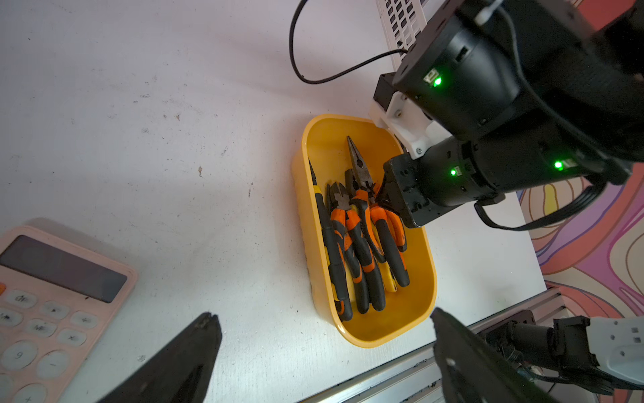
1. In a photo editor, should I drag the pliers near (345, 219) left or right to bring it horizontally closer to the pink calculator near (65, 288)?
Left.
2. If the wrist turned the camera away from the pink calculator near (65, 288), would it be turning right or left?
Right.
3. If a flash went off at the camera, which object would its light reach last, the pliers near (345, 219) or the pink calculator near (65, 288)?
The pliers.
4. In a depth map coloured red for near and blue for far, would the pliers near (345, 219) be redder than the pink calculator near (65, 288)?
No.
